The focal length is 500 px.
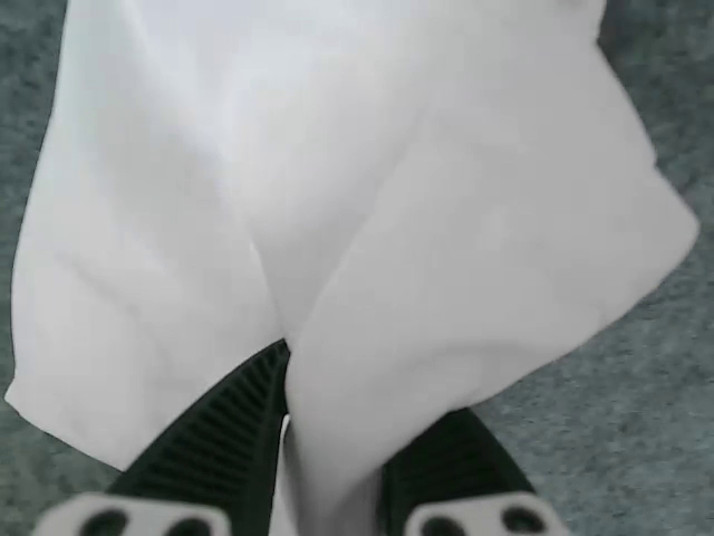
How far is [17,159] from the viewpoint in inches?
5.64

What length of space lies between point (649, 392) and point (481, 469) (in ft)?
0.407

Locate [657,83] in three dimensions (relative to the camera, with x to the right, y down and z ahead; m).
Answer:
(0.085, -0.055, 0.149)

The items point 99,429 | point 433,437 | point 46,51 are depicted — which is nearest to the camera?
point 433,437

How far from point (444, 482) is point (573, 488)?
13.3cm

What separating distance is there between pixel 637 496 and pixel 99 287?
0.670 ft

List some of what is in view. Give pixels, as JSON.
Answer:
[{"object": "white shirt", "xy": [335, 212]}]

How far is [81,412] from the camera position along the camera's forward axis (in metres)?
0.155

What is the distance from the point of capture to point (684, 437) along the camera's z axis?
187 mm

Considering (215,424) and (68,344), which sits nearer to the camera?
(215,424)

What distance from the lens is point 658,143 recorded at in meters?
0.152

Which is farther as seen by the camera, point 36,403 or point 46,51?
point 36,403

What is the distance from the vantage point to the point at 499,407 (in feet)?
0.584

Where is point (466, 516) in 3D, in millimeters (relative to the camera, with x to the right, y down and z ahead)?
(14, 36, 74)

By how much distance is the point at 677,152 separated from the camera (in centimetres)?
15.5

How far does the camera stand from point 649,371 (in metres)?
0.178

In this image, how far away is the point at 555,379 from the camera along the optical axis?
0.578 feet
